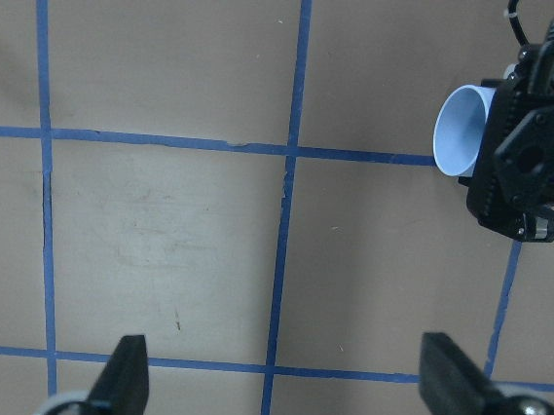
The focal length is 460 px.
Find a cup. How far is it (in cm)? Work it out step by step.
Position in the image: (461, 119)
Edges: (447, 175), (471, 84)
Apparent span = √((471 - 447)² + (175 - 84)²) = 94 px
True span ≈ 8.0 cm
Distance = focal length · true span / apparent span = 460 · 8.0 / 94 = 39.1 cm
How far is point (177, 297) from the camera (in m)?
0.483
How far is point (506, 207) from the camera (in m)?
0.282
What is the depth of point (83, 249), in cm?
47.1
